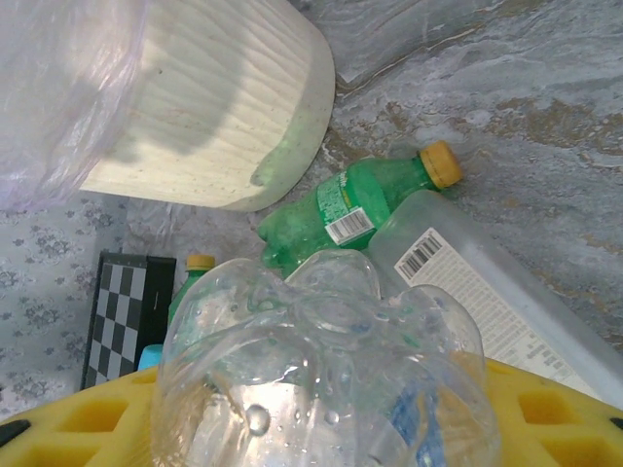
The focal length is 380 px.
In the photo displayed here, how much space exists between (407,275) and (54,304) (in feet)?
2.105

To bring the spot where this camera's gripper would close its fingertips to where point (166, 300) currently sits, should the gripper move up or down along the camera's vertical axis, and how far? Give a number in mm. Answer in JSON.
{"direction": "down", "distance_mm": 55}

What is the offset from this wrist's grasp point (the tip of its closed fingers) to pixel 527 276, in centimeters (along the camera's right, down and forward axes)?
(10.9, -1.3, 10.0)

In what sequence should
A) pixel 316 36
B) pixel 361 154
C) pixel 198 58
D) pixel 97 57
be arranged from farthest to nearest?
pixel 316 36 > pixel 361 154 > pixel 198 58 > pixel 97 57

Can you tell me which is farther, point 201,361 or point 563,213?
point 563,213

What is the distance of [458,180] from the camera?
0.253 m

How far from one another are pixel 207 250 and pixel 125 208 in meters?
0.321

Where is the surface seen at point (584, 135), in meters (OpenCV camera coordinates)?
(0.157, -0.057, 0.217)

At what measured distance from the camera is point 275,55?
300 millimetres

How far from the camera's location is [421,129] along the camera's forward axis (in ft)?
0.955

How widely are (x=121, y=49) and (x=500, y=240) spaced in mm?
252

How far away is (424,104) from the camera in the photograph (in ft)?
0.961

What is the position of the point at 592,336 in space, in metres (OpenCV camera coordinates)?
(0.127, 0.047, 0.171)

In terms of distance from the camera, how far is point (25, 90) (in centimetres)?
19.4

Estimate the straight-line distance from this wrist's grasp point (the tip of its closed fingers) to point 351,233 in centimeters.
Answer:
17.6

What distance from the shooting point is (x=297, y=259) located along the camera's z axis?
0.965 ft

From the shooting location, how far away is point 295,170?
1.187ft

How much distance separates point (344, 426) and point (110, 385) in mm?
48

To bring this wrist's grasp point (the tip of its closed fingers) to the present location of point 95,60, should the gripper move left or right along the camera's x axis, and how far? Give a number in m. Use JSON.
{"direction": "left", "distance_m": 0.119}

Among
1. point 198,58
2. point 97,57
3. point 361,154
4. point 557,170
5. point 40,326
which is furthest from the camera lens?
point 40,326

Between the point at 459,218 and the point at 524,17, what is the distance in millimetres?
151

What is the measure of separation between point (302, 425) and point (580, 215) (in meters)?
0.219

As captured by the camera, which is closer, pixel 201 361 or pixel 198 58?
pixel 201 361

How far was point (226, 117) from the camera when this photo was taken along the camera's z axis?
28.4 centimetres

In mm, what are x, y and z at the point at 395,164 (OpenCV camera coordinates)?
(57, -47, 261)

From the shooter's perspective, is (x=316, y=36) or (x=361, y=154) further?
(x=316, y=36)

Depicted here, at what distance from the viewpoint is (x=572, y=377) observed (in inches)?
6.26
